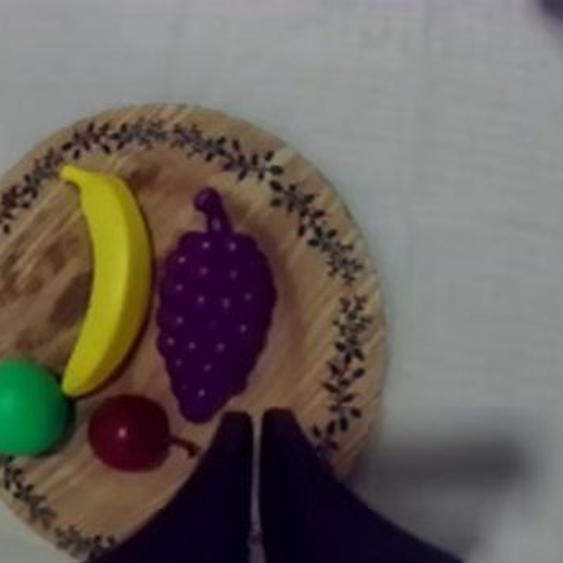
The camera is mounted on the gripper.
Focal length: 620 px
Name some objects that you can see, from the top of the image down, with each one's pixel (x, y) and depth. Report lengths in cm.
yellow toy banana: [119, 234]; 38.5 cm
purple toy grapes: [218, 298]; 35.0 cm
red toy cherry: [127, 432]; 37.0 cm

